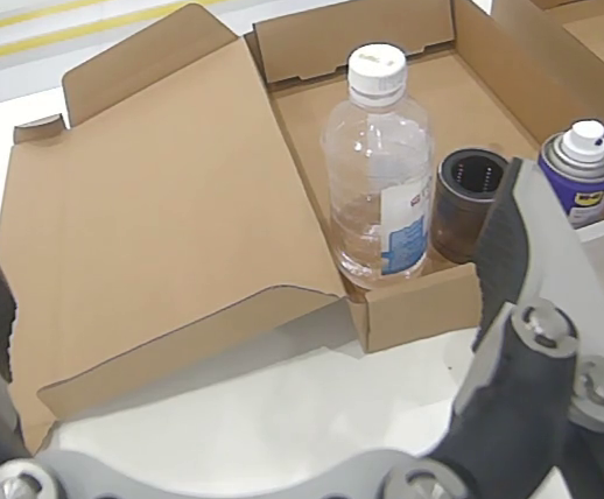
Prompt: Please give distance of the spot at pixel (x=404, y=140) from the spot at pixel (x=127, y=317). (in metres) Digits only.
Response: 0.221

Prompt: Tell me the distance between the camera and the spot at pixel (x=450, y=285). (in metres) Digits only.
Response: 0.353

Prompt: Tell me the distance between the camera and the spot at pixel (x=268, y=131). (in metres) Digits only.
Response: 0.435

Prompt: Give the depth of the spot at pixel (x=127, y=317) relative to the camera. (in metres) Digits only.
Response: 0.391

Prompt: Guess how far the spot at pixel (x=320, y=405) is from the lens. (in metres) Digits only.
Response: 0.378

Prompt: What's the depth to the spot at pixel (x=47, y=35)? (in metres) Digits only.
Response: 2.128

Prompt: Judging from the image, how far is the spot at pixel (x=450, y=285) from the spot at pixel (x=320, y=405)? (in metres) Digits only.
Response: 0.110

